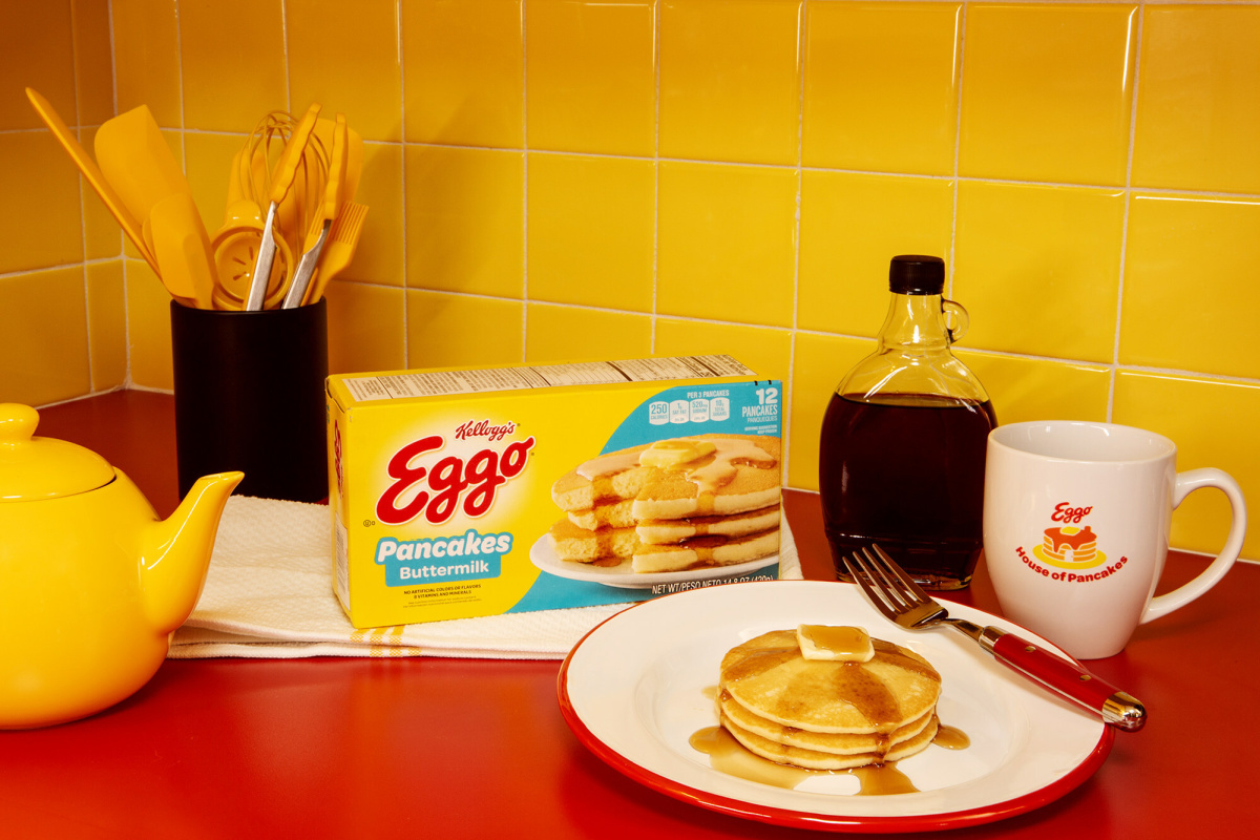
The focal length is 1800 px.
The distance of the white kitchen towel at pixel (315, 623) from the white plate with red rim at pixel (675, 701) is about 7.6 inches.
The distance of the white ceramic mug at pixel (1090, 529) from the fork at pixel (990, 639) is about 3.0 inches.
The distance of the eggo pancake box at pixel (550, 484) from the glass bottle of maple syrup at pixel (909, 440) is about 7.9 inches.
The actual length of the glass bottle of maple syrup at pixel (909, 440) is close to 6.7 inches.
